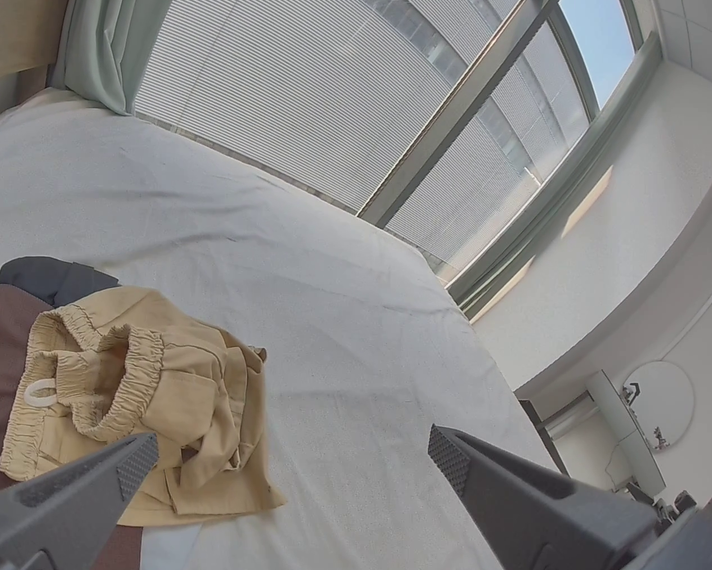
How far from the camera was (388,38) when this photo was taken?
1069 mm

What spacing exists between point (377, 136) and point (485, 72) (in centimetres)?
65.4

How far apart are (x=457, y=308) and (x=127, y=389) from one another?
1495 millimetres

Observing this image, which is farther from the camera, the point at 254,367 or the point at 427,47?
the point at 427,47

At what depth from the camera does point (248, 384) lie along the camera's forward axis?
32.7cm

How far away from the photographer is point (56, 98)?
47.5cm

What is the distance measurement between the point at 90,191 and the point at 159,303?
343mm

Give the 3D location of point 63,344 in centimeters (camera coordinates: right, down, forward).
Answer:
(-29.1, 6.2, 19.8)

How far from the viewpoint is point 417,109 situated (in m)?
1.369

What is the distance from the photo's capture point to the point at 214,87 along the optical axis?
0.910m

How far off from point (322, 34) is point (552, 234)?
1.923 m

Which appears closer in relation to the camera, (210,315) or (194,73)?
(210,315)

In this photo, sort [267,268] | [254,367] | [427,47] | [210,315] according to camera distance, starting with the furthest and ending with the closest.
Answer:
[427,47] → [267,268] → [210,315] → [254,367]

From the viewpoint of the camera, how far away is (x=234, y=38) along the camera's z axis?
2.688 ft

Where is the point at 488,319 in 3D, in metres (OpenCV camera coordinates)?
(1.008, 0.252, 2.178)

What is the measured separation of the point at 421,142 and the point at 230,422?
1572mm

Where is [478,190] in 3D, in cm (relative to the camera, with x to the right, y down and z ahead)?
(77.6, -57.8, 176.7)

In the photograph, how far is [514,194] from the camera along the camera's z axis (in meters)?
1.931

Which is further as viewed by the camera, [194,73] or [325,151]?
[325,151]

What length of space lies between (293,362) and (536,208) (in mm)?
2074

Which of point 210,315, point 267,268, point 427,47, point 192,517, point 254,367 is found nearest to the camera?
point 192,517

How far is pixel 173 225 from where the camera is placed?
502 millimetres

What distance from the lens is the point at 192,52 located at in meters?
0.780
